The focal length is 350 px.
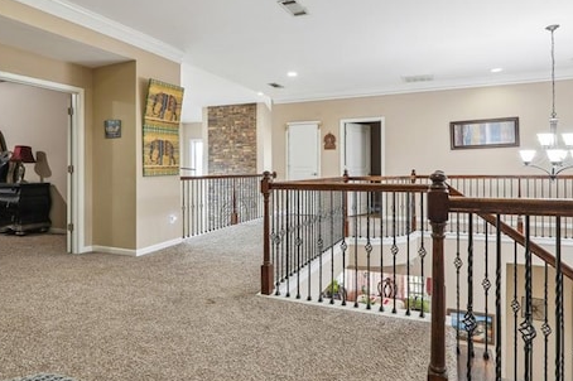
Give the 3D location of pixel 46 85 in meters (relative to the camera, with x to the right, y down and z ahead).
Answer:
(-2.77, -1.24, 4.14)

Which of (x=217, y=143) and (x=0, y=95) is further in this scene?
(x=217, y=143)

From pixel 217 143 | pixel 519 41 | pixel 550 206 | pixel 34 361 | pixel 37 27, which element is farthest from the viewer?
pixel 217 143

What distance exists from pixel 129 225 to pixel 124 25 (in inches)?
90.2

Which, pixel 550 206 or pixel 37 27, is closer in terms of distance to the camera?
pixel 550 206

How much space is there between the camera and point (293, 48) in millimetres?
4523

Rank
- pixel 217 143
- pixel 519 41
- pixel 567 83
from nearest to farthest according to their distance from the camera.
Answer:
pixel 519 41 < pixel 567 83 < pixel 217 143

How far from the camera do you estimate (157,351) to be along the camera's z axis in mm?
2253

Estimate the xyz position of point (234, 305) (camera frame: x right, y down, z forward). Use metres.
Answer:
(-0.40, 0.89, 2.90)

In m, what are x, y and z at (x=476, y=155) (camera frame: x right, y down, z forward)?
(3.41, -0.64, 6.12)

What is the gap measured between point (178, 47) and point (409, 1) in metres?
2.91

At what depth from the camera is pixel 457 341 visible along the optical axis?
7.78 ft

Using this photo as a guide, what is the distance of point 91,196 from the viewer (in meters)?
4.63

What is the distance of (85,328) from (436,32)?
14.4ft

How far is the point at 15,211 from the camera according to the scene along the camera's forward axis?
562 cm

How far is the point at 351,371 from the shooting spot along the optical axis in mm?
2023

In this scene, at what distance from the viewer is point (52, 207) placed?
596 cm

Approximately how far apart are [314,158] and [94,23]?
468 centimetres

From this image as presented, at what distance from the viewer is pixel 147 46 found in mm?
4261

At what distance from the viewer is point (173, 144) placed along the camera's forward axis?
190 inches

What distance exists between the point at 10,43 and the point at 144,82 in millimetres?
1290

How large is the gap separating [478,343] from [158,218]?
5864 mm

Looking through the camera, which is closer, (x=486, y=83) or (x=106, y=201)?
(x=106, y=201)
